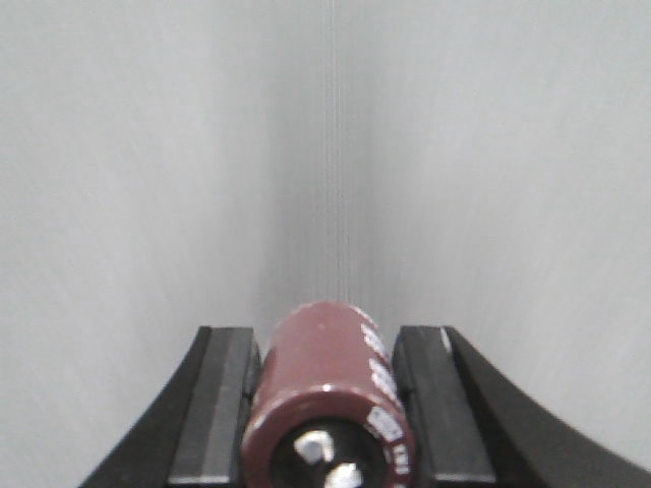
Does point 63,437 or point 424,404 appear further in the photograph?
point 63,437

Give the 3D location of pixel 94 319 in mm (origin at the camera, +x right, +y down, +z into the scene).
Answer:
(-109, 44, 239)

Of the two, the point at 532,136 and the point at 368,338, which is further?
the point at 532,136

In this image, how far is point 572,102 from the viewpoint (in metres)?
0.262

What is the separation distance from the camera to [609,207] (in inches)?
9.80

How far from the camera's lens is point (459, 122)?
0.258 metres

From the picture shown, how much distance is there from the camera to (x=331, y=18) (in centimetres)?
27.1

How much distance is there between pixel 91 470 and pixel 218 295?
0.093 meters

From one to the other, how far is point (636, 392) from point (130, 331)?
9.26 inches

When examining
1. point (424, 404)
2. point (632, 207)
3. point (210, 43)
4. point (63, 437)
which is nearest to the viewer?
point (424, 404)

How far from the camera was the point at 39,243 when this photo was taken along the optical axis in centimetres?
24.8

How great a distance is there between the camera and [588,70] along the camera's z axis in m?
0.266

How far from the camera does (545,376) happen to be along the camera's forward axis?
236 mm

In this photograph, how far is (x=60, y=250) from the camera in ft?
0.811

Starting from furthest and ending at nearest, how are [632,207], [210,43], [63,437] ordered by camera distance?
[210,43] > [632,207] > [63,437]

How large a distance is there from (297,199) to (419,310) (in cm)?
8.1

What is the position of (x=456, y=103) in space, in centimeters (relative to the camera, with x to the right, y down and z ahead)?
(6.8, -6.4, 26.0)

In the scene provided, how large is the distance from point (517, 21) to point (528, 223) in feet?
0.363

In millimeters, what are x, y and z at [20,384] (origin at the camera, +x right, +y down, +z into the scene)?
(-139, 72, 232)

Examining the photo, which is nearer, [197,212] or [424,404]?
[424,404]

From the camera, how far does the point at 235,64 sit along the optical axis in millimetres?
267

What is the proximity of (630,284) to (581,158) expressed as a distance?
0.215 feet

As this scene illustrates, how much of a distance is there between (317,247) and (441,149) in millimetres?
80
